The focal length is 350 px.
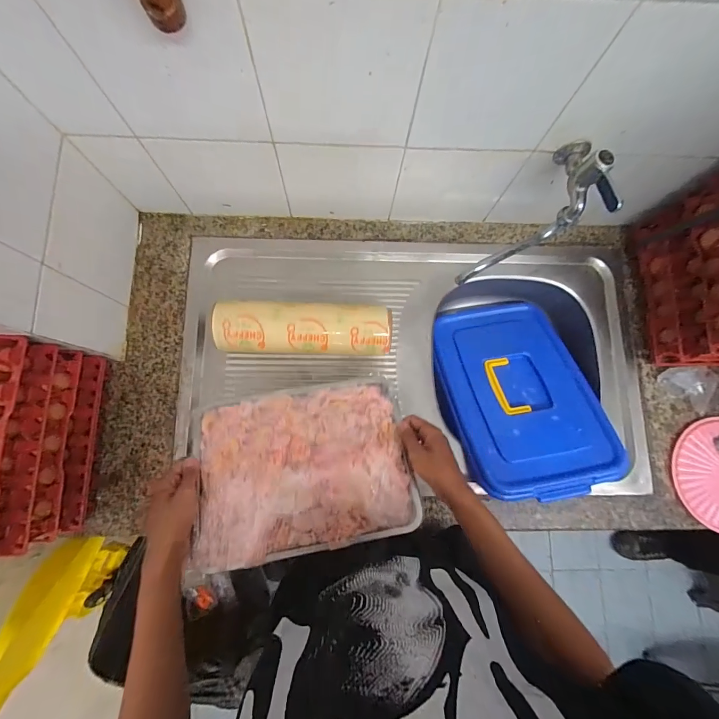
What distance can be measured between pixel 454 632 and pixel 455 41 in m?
0.593

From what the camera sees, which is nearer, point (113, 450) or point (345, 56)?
point (345, 56)

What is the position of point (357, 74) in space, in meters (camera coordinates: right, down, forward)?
(-0.002, -0.348, 0.420)

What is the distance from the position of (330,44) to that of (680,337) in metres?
0.724

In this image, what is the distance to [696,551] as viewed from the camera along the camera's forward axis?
1.276m

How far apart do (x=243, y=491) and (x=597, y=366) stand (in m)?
0.707

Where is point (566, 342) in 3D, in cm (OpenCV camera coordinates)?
(44.8, -3.8, 75.5)

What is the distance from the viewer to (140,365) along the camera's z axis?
64.7 cm

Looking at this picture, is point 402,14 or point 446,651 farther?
point 402,14

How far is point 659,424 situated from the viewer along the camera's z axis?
0.673m

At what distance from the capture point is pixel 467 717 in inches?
9.13

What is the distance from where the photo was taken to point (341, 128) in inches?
19.66

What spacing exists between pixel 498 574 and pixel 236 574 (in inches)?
32.79

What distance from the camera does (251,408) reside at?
54.8cm

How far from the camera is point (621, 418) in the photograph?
2.245 feet

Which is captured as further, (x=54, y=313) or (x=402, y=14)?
(x=54, y=313)

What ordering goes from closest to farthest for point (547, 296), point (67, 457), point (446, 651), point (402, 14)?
point (446, 651) → point (402, 14) → point (67, 457) → point (547, 296)

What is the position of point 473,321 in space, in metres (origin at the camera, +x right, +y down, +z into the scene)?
(0.255, -0.086, 0.783)

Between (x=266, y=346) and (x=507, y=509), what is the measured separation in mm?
525

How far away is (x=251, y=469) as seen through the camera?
1.637ft

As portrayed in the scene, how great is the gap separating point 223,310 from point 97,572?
0.662 meters

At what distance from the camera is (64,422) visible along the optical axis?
0.537 metres

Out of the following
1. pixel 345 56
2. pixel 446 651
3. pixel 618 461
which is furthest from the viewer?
pixel 618 461
